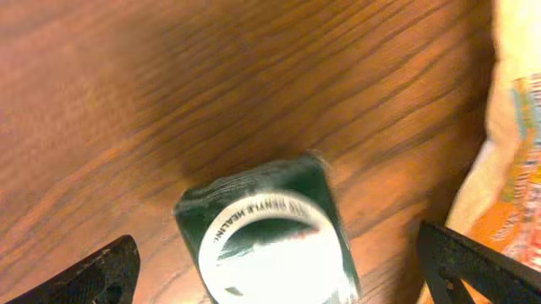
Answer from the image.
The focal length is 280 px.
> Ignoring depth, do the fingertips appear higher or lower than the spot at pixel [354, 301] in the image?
In the image, the fingertips appear higher than the spot at pixel [354, 301].
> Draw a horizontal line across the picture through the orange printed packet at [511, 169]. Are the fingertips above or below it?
The fingertips appear below the orange printed packet at [511, 169] in the picture.
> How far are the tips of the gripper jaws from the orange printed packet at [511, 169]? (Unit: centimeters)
approx 12.8cm
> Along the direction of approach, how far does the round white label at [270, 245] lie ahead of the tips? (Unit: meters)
It's 0.009m.
